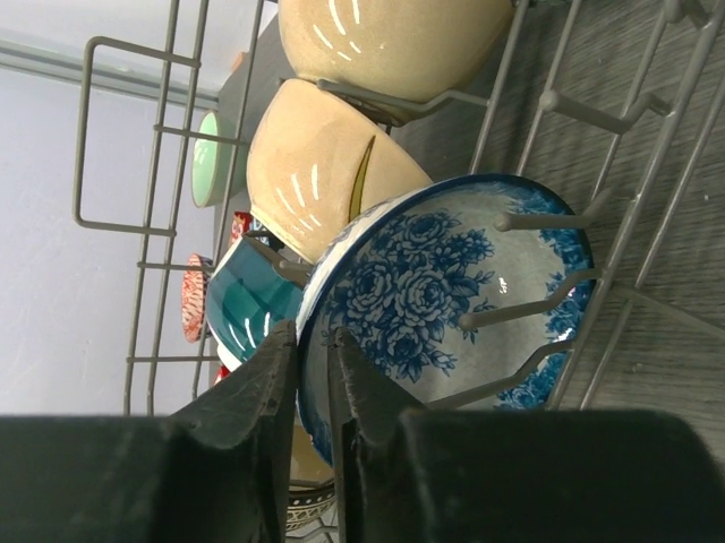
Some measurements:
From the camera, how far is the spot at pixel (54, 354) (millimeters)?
688
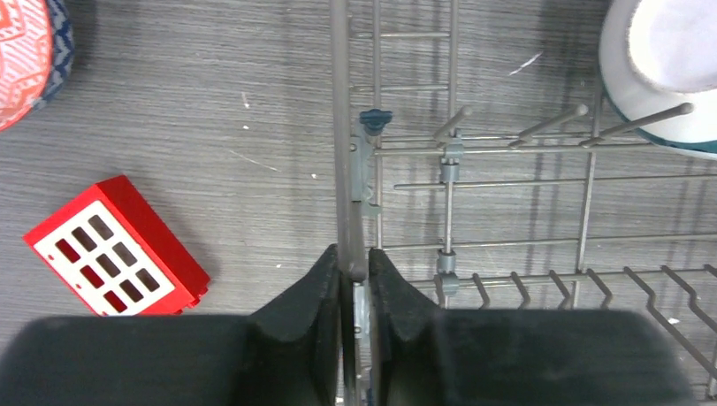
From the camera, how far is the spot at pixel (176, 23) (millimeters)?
240
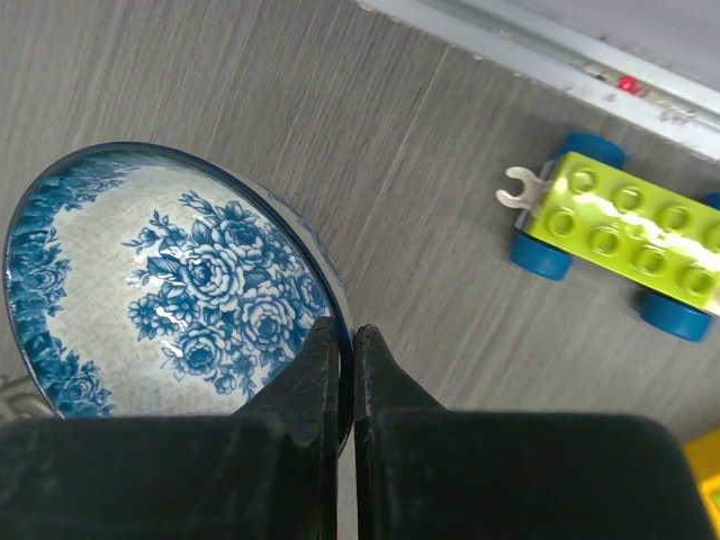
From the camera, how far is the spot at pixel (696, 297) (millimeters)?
162
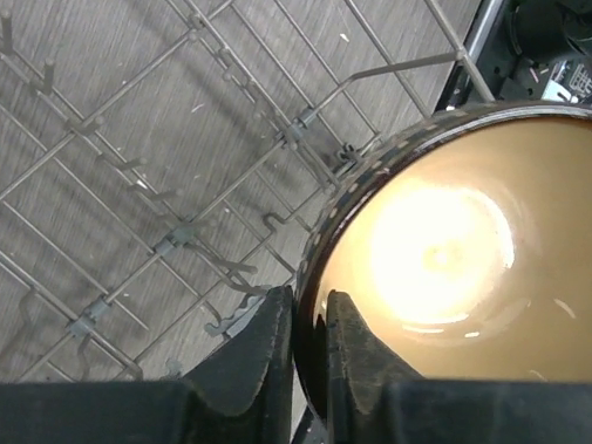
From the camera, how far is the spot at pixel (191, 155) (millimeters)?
369
